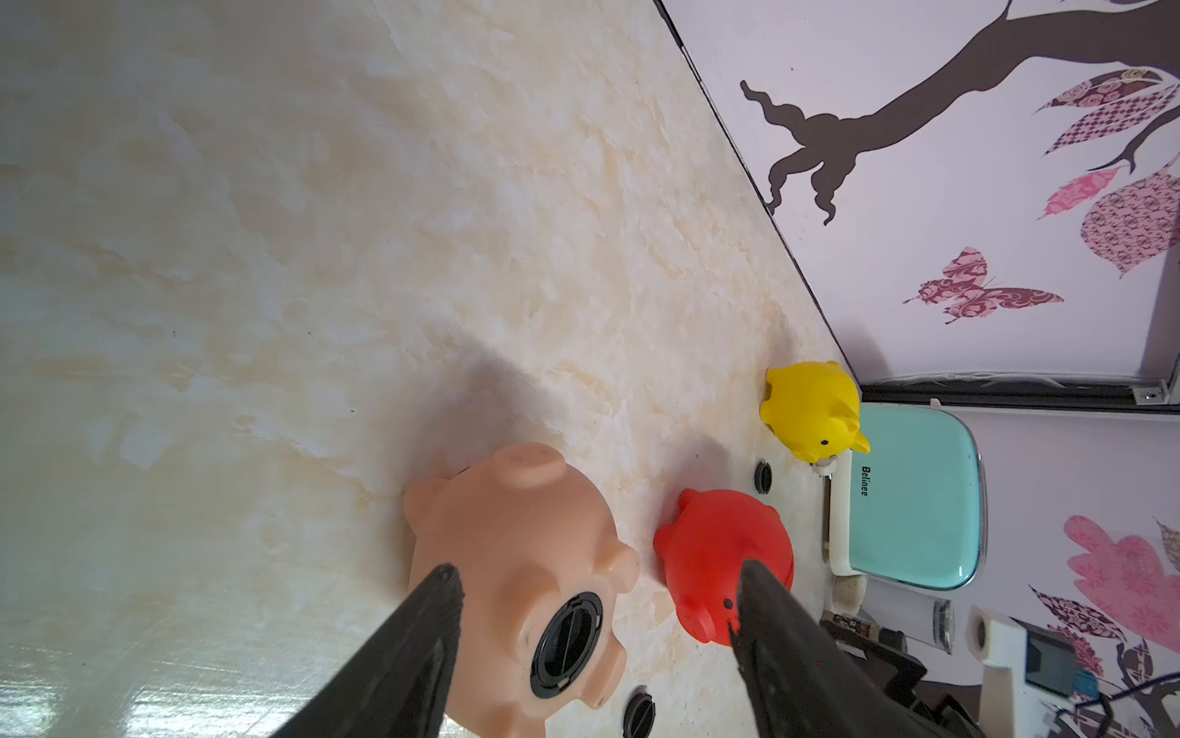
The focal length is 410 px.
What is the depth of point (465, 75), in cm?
26.5
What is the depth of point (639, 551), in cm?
36.4
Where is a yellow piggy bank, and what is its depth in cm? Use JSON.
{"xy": [809, 411], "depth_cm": 48.8}
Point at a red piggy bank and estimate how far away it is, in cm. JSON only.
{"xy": [727, 529], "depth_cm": 33.9}
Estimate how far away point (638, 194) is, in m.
0.382
